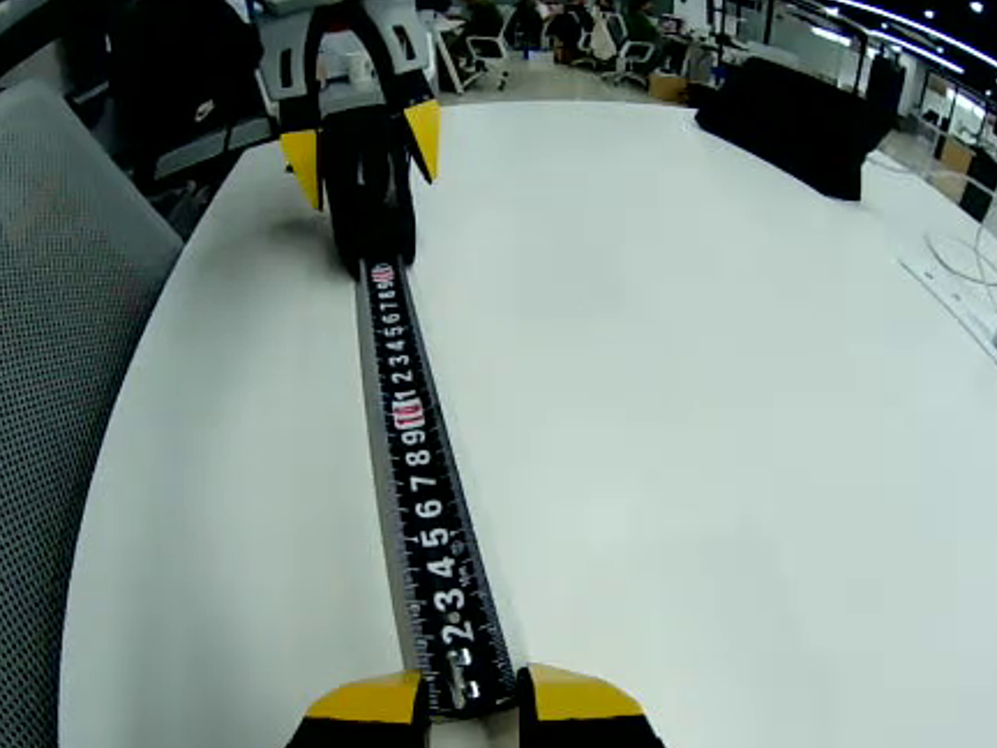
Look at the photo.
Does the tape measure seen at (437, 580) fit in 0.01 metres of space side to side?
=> No
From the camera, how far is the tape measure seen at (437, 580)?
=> Maybe 0.136 metres.
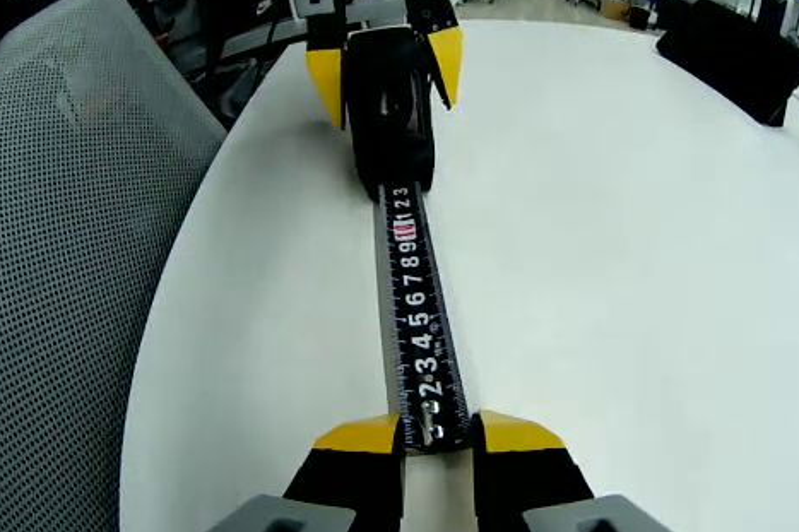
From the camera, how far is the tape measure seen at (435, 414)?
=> Maybe 0.118 metres.
